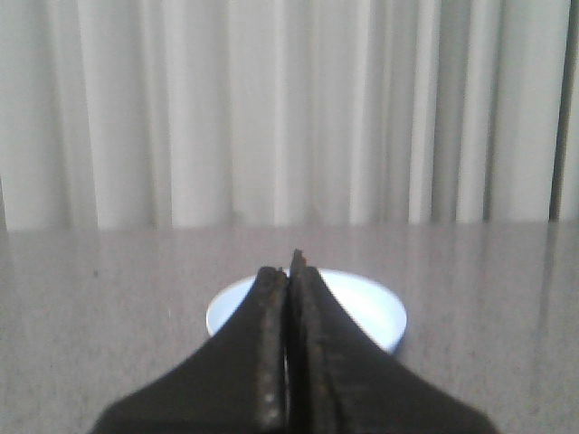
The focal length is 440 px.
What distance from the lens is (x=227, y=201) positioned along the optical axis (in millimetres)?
781

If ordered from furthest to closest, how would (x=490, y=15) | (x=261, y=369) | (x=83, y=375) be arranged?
(x=490, y=15) → (x=83, y=375) → (x=261, y=369)

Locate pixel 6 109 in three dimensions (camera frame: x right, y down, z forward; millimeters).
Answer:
(-457, -140, 721)

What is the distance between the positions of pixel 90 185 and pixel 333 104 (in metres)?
0.441

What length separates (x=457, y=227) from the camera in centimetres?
75.1

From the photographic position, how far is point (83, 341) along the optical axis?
0.403 meters

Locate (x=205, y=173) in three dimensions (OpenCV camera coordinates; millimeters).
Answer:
(-144, -41, 757)

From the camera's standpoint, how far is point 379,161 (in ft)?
2.502

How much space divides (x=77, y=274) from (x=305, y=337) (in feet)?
1.828

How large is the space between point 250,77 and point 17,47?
37.0 cm

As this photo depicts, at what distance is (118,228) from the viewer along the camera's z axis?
770 mm

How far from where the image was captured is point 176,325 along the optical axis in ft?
1.404

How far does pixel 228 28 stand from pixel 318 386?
2.406 feet

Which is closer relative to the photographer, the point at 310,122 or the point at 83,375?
the point at 83,375

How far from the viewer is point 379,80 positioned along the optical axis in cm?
72.8

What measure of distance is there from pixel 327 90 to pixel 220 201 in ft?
0.863

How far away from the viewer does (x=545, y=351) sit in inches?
14.67

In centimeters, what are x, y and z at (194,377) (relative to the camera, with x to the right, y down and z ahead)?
(-1.4, 2.7, 6.7)

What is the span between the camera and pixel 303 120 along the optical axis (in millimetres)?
748

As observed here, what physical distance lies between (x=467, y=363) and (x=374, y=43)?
1.691 feet

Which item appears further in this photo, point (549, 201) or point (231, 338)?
point (549, 201)

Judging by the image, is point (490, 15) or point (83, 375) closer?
point (83, 375)

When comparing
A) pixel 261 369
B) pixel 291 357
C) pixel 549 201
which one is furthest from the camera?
pixel 549 201
